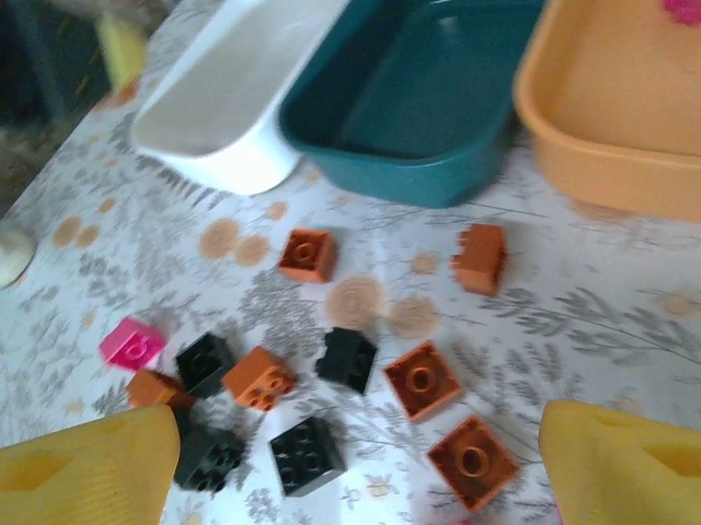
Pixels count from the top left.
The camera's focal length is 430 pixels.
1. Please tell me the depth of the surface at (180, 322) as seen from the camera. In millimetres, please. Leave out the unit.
337
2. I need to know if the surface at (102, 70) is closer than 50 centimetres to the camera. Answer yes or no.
Yes
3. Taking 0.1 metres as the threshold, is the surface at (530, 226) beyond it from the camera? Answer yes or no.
Yes
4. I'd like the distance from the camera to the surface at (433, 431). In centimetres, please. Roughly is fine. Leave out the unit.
23
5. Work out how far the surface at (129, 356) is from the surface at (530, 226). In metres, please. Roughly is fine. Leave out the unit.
0.30
